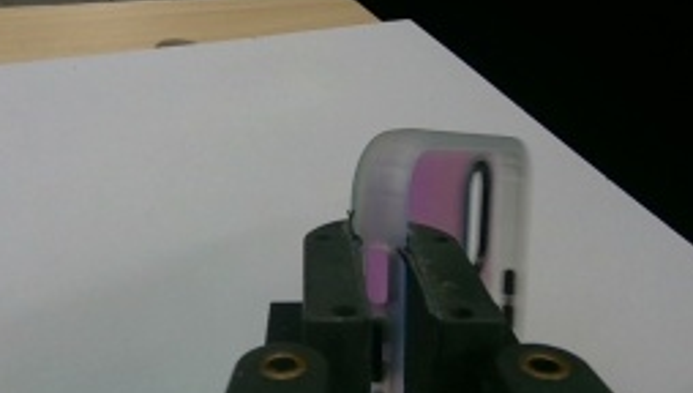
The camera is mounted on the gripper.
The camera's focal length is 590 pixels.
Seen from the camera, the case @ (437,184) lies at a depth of 14 cm.
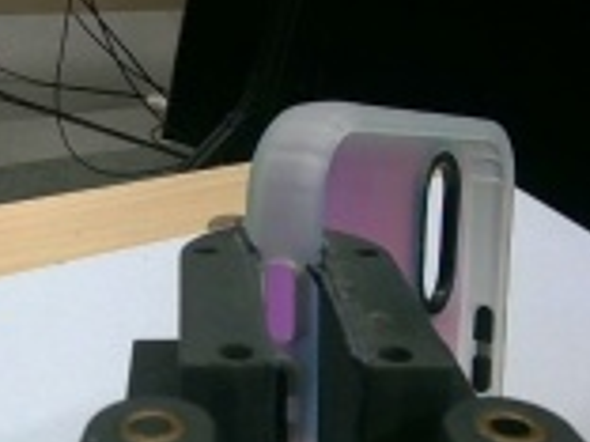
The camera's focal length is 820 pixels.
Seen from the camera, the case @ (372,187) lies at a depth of 14 cm.
